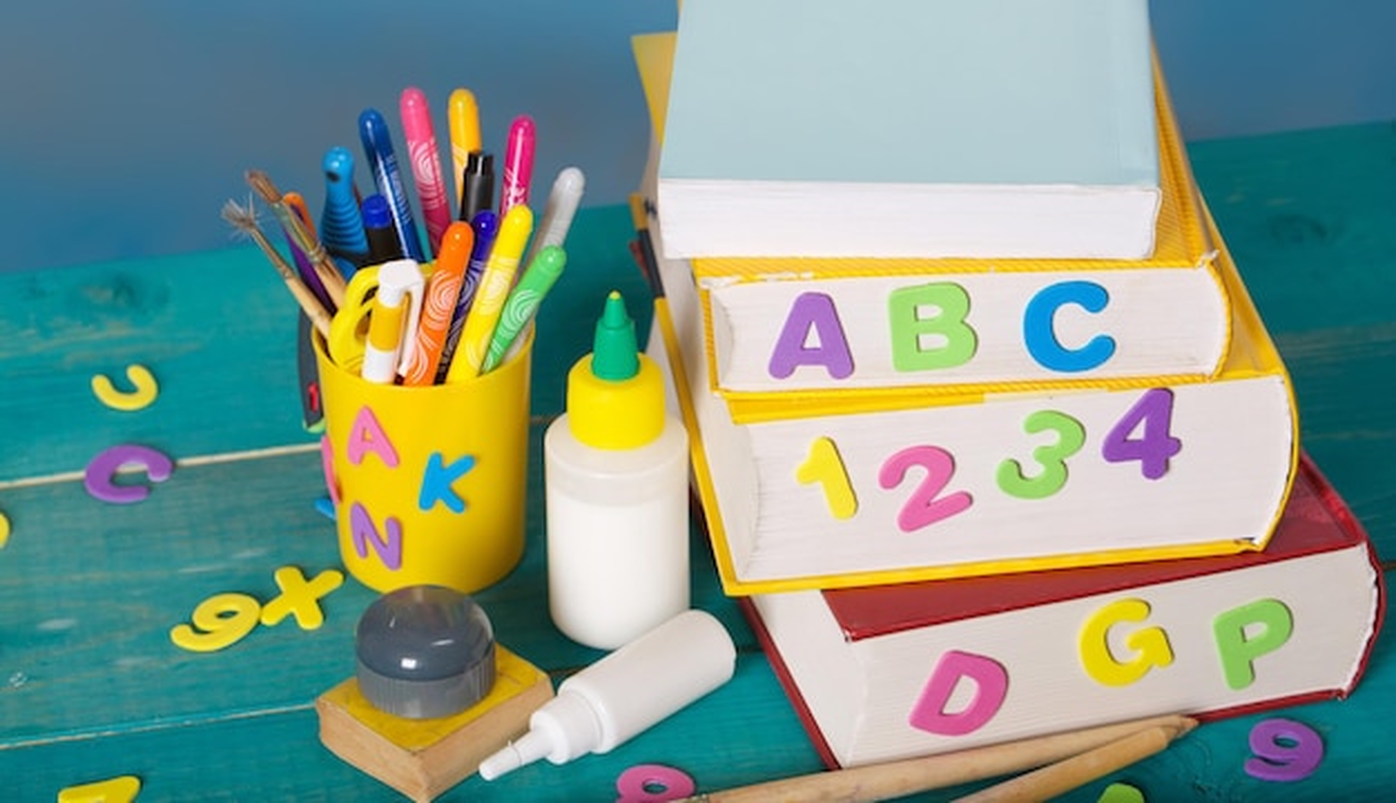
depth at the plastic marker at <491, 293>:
94.6 cm
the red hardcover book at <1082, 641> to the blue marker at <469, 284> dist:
22.0 cm
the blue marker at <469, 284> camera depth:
97.5 cm
